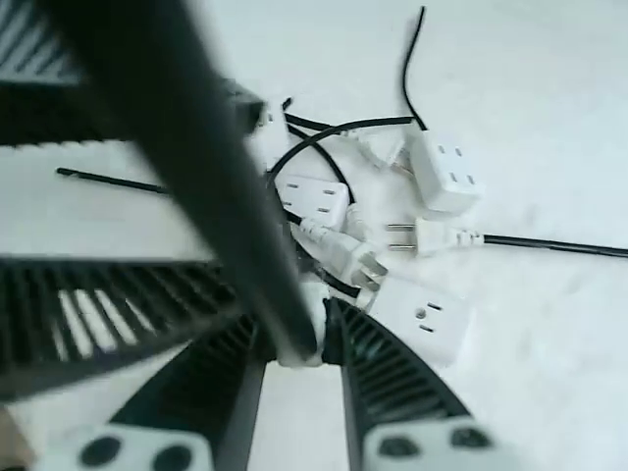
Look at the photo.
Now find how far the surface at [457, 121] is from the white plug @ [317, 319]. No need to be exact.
Roughly 211mm
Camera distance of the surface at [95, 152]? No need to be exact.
Roughly 274mm
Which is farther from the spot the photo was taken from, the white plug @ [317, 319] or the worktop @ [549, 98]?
The worktop
